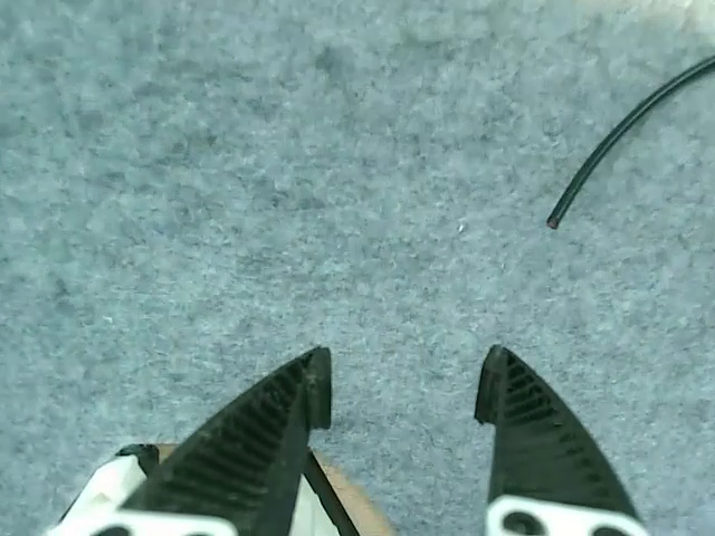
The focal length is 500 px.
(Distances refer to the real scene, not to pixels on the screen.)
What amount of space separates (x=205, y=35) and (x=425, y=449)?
5.89 inches

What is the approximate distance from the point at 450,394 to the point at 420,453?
25mm

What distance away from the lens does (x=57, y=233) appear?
148mm

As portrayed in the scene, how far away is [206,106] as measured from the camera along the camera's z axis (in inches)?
5.61

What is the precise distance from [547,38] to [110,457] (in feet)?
0.625

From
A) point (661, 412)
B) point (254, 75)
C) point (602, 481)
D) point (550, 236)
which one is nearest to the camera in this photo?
point (602, 481)

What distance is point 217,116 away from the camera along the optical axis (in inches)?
5.64

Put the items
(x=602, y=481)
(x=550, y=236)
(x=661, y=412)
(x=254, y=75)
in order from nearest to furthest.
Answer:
1. (x=602, y=481)
2. (x=254, y=75)
3. (x=550, y=236)
4. (x=661, y=412)

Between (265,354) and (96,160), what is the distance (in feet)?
0.250

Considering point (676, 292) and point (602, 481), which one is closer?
point (602, 481)

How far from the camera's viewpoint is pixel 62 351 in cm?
15.7

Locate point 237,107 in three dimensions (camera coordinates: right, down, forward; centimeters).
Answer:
(-3.8, -4.6, 14.3)

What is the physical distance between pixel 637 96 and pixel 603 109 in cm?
1.1

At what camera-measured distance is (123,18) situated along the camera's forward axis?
0.442ft

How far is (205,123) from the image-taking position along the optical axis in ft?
0.470

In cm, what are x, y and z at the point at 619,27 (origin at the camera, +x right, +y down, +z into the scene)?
(7.3, -7.1, 14.8)

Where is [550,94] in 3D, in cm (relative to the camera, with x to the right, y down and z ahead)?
(5.4, -5.3, 15.1)

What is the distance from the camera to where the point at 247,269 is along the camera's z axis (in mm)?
157

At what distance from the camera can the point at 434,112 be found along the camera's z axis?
150mm

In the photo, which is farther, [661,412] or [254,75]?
[661,412]

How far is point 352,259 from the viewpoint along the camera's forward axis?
0.524ft

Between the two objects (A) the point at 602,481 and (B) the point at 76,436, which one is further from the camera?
(B) the point at 76,436

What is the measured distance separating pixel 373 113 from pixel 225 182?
1.90 inches
